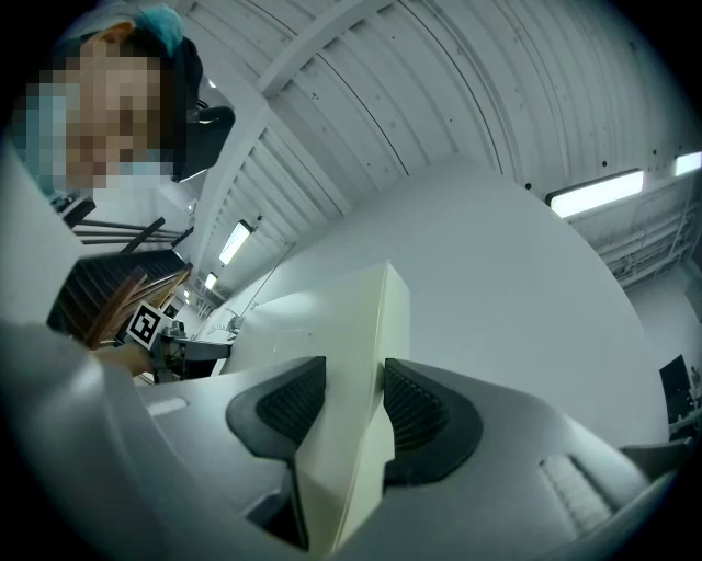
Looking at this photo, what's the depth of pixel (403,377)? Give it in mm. Somewhere near 78 millimetres.
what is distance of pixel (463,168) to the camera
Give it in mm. It's roughly 728 millimetres from the lens.
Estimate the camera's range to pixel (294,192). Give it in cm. I'd estimate 158.7 centimetres.
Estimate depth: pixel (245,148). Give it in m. Approximately 1.182 metres.
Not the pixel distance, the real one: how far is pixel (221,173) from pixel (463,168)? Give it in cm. The distance is about 214.3 centimetres.
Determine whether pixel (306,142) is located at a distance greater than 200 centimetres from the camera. nope
